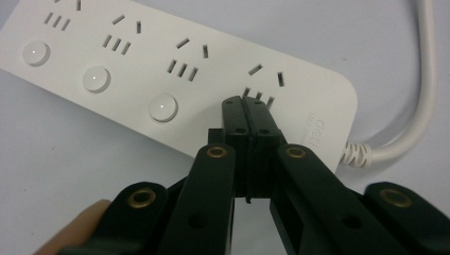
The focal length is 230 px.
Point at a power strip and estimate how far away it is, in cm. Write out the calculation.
Pixel: (132, 80)
Endpoints: (155, 139), (195, 23)
Apparent span = sqrt((195 - 155)^2 + (139 - 23)^2) = 123 px
Physical span ≈ 6.8 cm
Distance = focal length * physical span / apparent span = 230 * 6.8 / 123 = 12.7 cm
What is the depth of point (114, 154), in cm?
14.9
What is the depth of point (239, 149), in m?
0.08
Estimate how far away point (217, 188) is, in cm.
6.0
